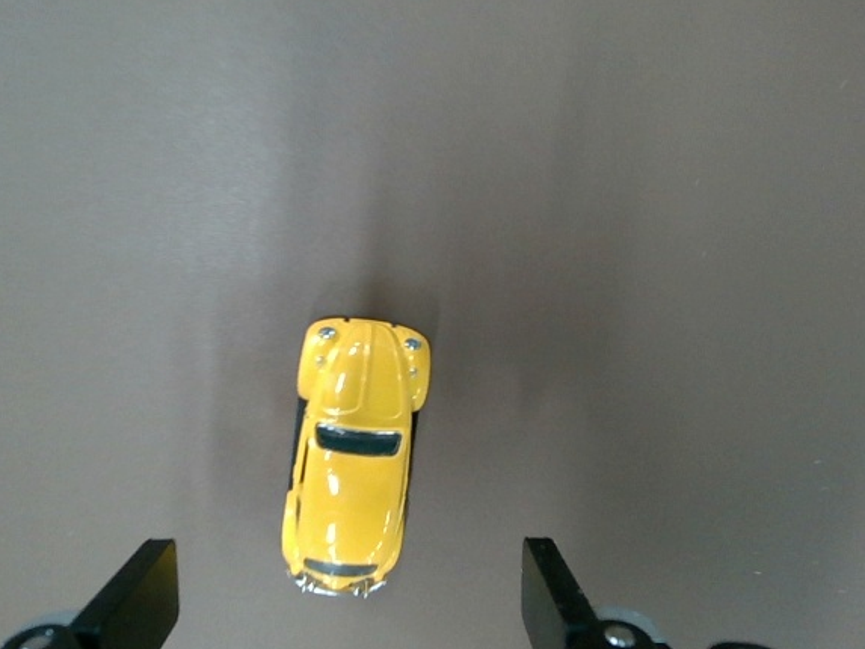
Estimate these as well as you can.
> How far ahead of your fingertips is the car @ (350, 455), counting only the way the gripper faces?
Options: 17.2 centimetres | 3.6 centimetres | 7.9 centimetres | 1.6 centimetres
3.6 centimetres
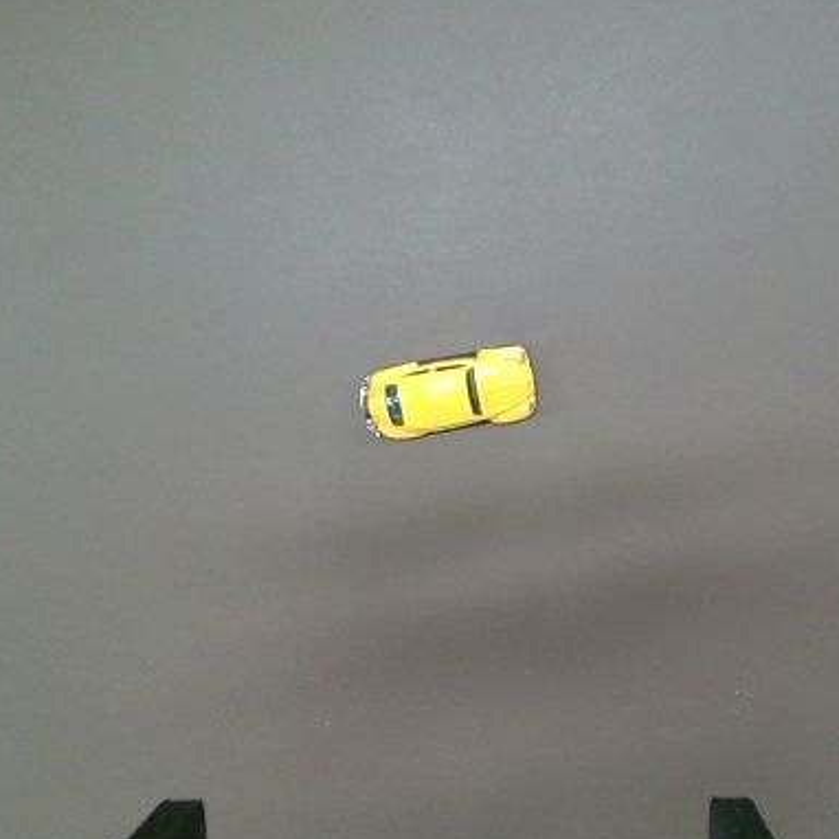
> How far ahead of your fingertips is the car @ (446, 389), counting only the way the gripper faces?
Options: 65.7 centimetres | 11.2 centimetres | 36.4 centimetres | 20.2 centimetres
36.4 centimetres
